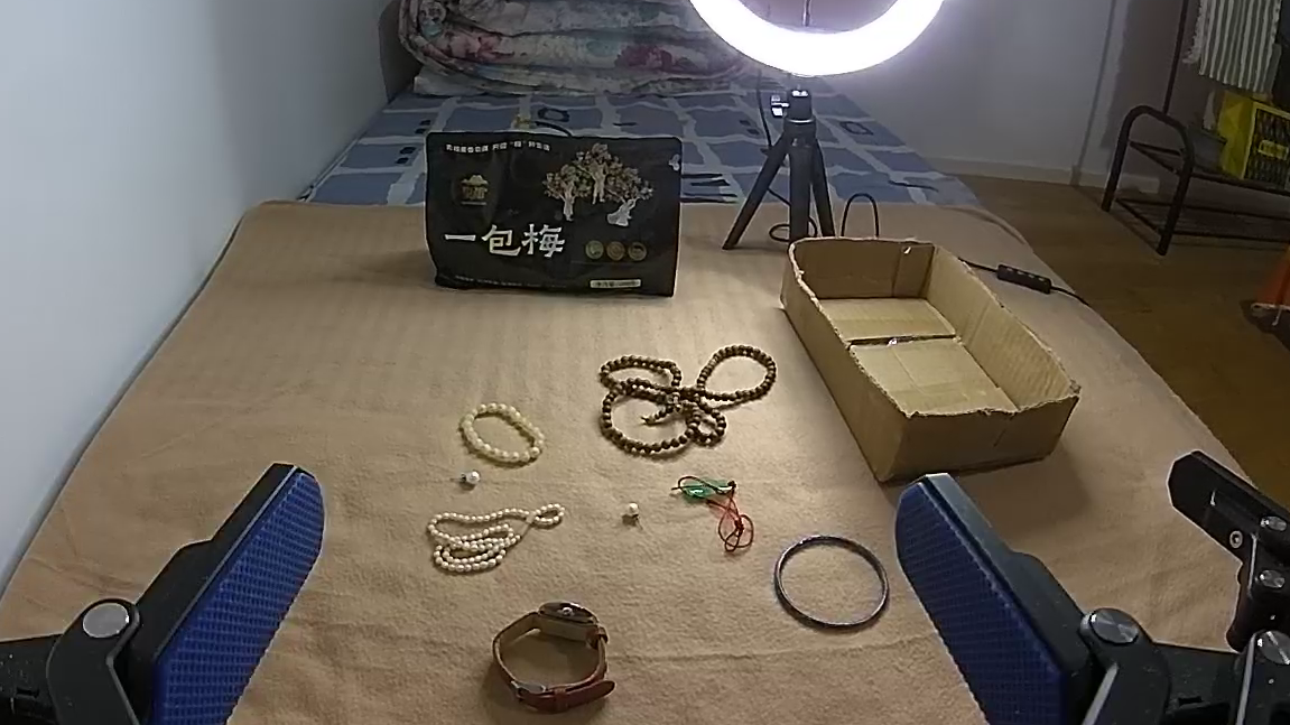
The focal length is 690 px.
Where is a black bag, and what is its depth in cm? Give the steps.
Position in the image: (522, 211)
Edge pixels: (426, 206), (679, 216)
Size in the image = √((679 − 426)² + (216 − 206)²) = 253 px
Physical size ≈ 23.7 cm
Distance from the camera = focal length × physical size / size in the image = 690 × 23.7 / 253 = 64.6 cm
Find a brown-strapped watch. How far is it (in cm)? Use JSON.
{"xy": [559, 620], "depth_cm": 33.2}
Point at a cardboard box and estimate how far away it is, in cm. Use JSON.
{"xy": [934, 372], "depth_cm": 54.2}
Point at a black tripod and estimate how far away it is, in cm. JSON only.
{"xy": [797, 149], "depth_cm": 64.3}
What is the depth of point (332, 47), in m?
1.024
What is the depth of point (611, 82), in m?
1.380
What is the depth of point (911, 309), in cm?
62.9
